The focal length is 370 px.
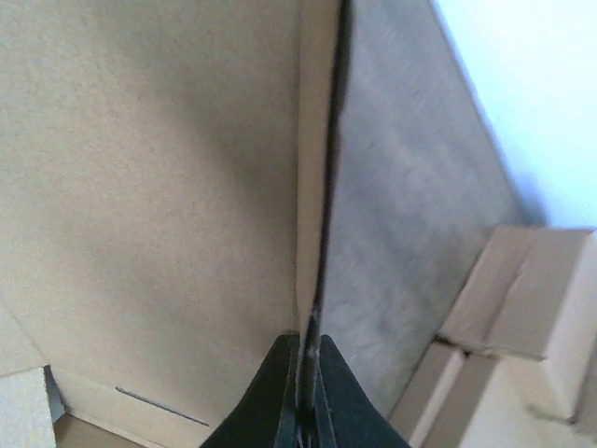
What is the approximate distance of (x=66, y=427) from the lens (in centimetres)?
15.0

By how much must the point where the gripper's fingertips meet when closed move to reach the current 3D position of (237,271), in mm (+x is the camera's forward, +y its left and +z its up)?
(9, 18, 21)

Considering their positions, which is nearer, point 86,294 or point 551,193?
point 86,294

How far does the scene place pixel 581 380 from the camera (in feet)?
1.22

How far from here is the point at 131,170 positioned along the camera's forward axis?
0.10 m

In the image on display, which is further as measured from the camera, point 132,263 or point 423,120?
point 423,120

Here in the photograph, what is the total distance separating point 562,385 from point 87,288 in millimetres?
417

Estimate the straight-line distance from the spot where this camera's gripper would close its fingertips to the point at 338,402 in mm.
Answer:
35

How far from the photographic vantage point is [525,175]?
0.53 m

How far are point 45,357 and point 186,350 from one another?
0.201ft

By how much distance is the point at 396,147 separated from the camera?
369mm

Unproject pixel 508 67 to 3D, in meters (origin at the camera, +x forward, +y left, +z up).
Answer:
(0.437, -0.257, 0.190)

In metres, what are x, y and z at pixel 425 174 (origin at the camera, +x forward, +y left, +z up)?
(0.397, -0.141, 0.055)

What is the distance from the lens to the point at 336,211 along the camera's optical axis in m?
0.32

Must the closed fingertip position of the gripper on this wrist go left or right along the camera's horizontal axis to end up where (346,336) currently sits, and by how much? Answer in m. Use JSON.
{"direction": "right", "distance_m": 0.043}

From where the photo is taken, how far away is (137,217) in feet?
0.33

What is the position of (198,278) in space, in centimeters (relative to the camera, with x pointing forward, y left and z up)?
(10.5, 2.8, -1.6)

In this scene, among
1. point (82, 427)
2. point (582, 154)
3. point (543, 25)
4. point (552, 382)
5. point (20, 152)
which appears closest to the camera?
point (20, 152)

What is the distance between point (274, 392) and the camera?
6.4cm

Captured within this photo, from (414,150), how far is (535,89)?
191mm

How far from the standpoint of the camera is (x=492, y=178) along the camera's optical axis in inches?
18.93

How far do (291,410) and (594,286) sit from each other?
0.48 metres

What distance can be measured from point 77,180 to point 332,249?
0.24 metres

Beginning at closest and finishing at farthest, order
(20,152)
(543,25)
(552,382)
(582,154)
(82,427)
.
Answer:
(20,152), (82,427), (552,382), (543,25), (582,154)

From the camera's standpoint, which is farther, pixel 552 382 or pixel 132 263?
pixel 552 382

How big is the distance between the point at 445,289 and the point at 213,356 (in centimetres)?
36.3

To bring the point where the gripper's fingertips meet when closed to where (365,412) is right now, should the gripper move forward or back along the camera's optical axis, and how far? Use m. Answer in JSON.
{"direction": "back", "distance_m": 0.038}
